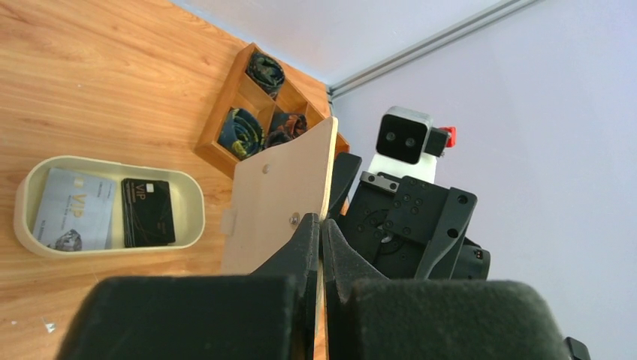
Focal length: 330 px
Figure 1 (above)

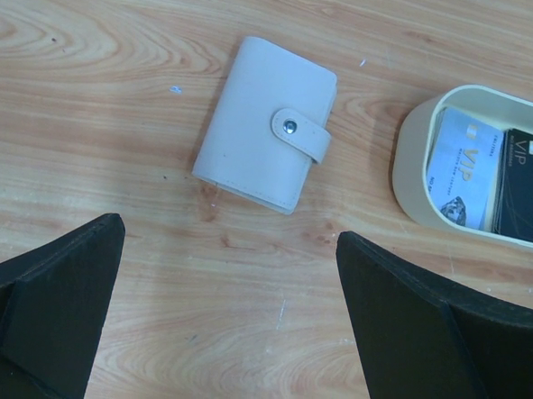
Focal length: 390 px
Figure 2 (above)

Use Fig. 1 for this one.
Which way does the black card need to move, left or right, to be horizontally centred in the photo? Right
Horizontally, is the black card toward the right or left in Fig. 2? Right
